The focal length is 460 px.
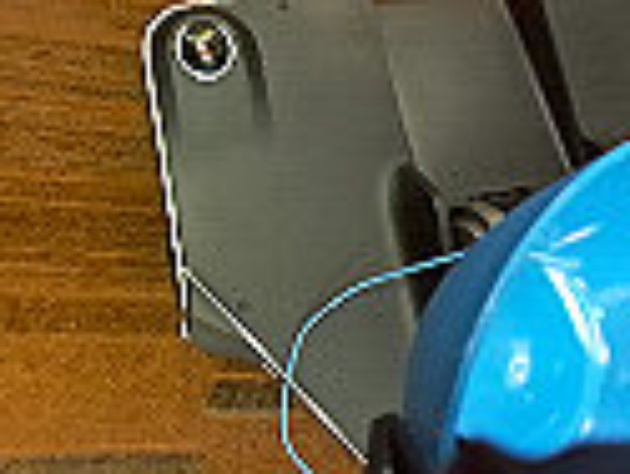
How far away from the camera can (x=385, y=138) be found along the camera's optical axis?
43.5 centimetres

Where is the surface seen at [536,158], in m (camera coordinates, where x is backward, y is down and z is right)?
(-0.494, -0.086, 0.243)

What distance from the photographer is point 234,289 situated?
39.9 centimetres

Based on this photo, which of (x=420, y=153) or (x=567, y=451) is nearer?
(x=567, y=451)

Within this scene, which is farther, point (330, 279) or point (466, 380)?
point (330, 279)

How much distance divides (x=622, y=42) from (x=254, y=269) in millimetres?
478

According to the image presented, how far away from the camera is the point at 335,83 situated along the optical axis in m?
0.439

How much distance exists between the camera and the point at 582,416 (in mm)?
185

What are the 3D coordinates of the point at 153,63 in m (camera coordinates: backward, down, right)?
(-0.416, -0.157, -0.145)

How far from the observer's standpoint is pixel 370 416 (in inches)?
15.54

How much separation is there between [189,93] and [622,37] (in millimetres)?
476

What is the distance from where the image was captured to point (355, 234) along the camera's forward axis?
416 mm

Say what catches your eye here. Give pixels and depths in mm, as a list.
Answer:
- bright blue bowl (612, 305): 183 mm

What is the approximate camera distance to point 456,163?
475mm

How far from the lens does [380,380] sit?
1.309 ft

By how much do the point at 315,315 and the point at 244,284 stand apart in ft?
0.220

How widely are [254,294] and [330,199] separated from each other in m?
0.110

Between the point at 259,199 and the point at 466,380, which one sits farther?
the point at 259,199
